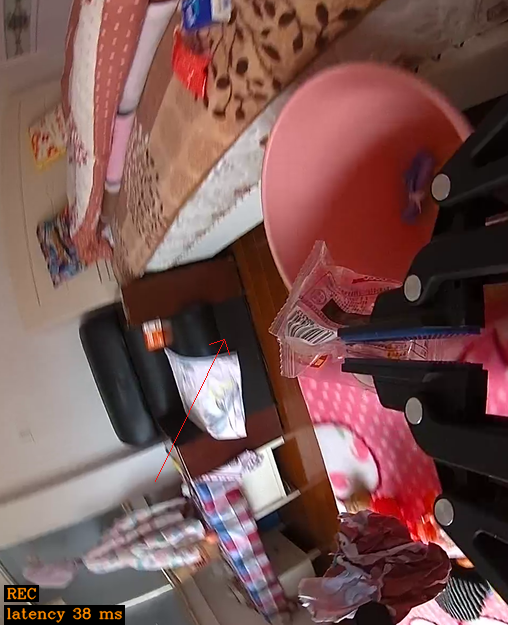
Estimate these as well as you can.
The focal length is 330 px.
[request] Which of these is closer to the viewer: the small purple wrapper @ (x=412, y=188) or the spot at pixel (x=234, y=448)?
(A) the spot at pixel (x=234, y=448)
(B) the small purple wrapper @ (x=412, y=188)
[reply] B
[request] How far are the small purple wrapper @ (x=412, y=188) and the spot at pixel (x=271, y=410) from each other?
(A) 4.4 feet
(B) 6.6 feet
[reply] A
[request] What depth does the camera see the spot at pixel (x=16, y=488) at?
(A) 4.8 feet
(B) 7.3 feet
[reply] A
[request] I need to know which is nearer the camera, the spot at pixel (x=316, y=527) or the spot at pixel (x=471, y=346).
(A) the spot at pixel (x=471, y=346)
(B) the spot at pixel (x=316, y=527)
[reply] A
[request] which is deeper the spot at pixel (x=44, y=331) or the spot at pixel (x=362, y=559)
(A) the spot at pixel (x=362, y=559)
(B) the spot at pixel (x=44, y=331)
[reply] B
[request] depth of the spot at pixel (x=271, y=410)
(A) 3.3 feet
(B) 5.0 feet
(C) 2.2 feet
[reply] B
